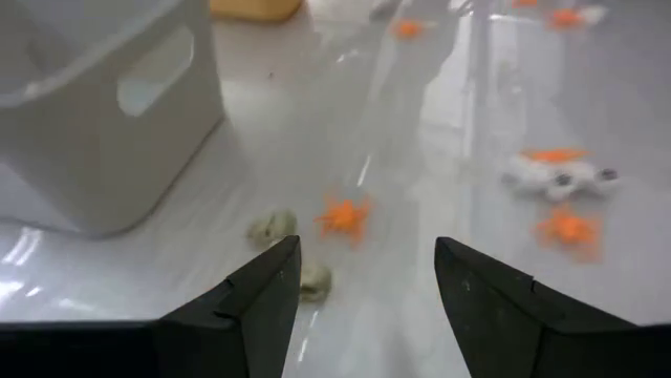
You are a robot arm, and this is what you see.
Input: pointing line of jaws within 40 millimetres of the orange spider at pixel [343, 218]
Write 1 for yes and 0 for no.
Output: 1
